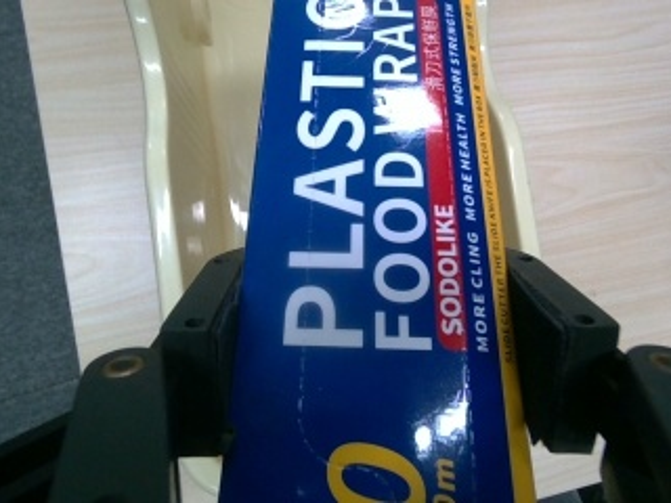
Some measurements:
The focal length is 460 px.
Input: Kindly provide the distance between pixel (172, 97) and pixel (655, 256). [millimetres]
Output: 402 millimetres
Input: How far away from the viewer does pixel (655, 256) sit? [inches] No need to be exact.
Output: 15 inches
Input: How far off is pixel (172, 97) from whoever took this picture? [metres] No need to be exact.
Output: 0.22 metres
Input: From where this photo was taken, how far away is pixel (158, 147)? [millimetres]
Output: 189 millimetres
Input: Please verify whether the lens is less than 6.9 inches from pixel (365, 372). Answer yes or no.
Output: Yes
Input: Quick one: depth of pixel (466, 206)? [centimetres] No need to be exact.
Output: 9 centimetres
